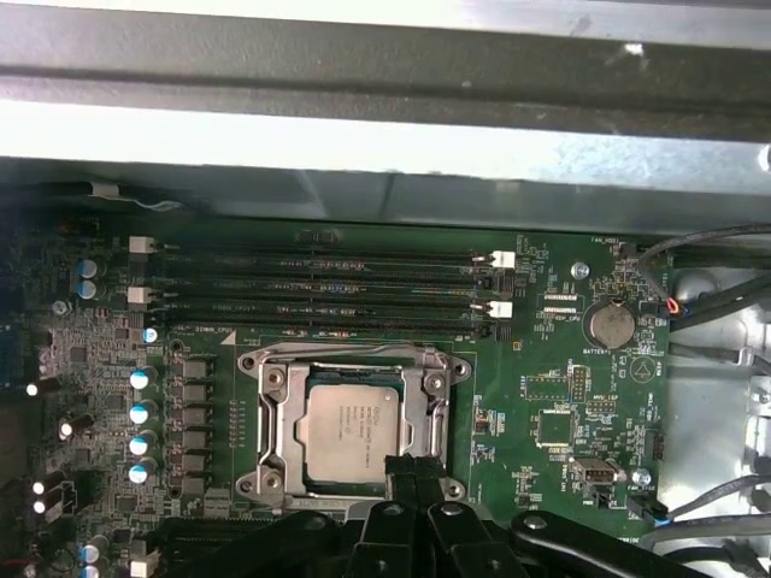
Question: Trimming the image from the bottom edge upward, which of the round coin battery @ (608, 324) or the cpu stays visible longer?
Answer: the round coin battery

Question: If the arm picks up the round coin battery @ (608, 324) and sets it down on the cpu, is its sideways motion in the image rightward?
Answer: no

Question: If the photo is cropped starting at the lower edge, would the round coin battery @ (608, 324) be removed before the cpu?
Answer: no

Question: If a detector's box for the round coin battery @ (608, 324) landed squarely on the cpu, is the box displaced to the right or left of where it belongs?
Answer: left

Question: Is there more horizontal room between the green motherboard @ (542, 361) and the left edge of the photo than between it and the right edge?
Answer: yes

